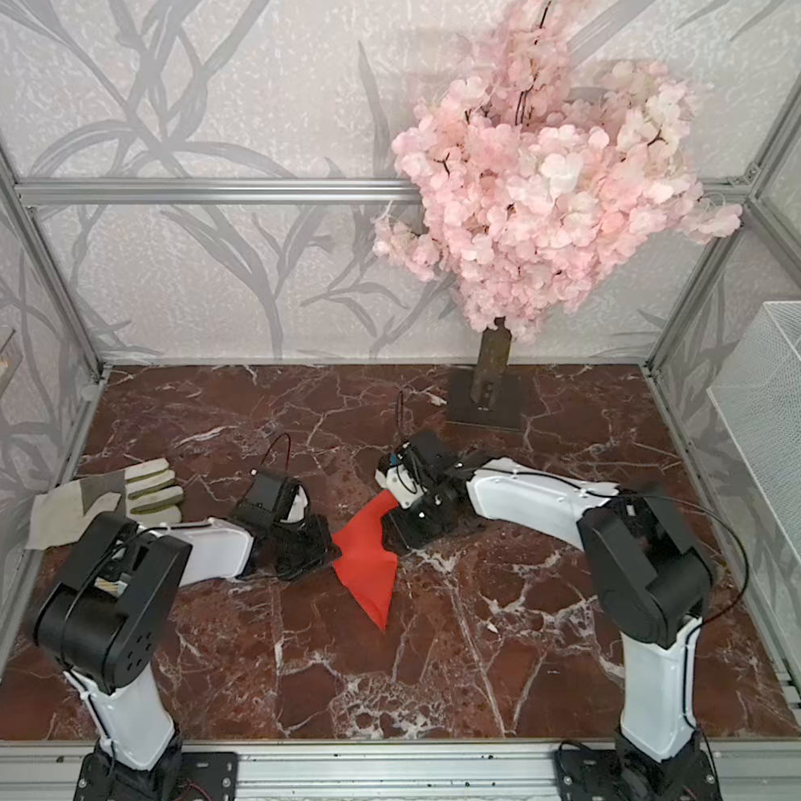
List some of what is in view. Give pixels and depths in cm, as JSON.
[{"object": "horizontal aluminium back bar", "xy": [36, 193], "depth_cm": 95.4}, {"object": "pink cherry blossom tree", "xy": [538, 186], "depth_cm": 61.0}]
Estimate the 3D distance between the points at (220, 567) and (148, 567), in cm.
15.4
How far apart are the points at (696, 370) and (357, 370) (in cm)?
66.9
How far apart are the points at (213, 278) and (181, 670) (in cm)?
68.0
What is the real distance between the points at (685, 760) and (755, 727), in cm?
24.1
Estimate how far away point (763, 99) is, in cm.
87.8
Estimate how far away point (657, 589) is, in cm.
52.3
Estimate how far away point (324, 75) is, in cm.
85.3
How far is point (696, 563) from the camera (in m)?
0.54
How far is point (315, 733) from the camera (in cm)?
79.0
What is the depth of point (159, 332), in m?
1.22
